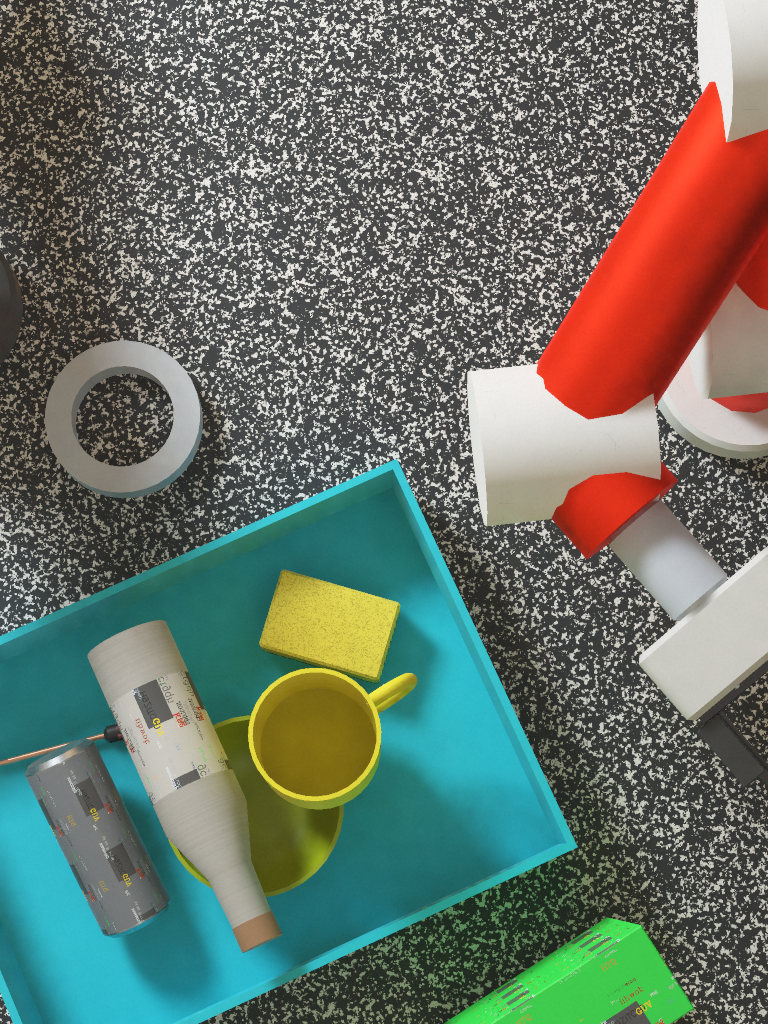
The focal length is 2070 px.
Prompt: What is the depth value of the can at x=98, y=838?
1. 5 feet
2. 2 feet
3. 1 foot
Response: 1.

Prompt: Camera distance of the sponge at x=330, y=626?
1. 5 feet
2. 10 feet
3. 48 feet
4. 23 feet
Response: 1.

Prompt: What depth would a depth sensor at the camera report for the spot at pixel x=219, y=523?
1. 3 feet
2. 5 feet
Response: 2.

